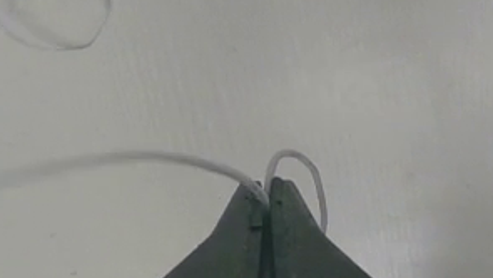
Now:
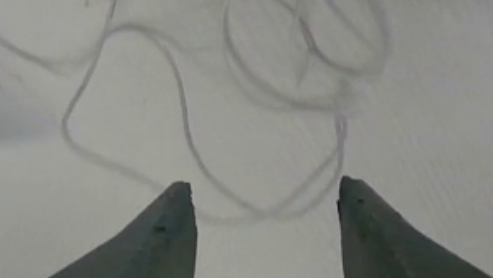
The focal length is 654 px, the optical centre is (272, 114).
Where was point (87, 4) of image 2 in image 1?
out of view
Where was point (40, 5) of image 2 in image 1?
out of view
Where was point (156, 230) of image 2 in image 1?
on the gripper
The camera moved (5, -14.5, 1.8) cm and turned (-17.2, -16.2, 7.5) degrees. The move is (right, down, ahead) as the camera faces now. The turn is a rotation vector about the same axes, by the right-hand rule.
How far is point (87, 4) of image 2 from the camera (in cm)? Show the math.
In image 1: out of view, so can't triangulate
Depth ≈ 24.5 cm
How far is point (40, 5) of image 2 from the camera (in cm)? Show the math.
In image 1: out of view, so can't triangulate
Depth ≈ 25.4 cm
